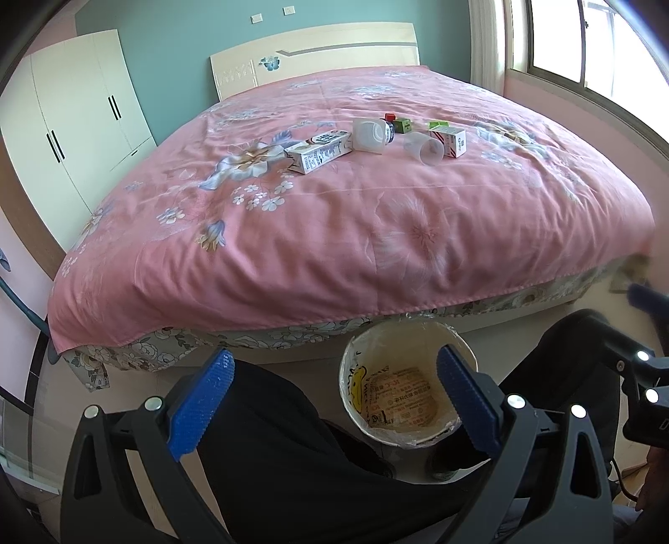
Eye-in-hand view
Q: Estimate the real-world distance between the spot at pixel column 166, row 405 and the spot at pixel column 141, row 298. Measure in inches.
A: 14.0 inches.
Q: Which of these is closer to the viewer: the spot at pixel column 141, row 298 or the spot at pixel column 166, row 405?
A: The spot at pixel column 166, row 405.
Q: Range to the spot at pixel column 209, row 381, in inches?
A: 3.5 inches.
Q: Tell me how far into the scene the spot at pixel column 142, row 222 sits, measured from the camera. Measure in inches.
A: 15.6 inches.
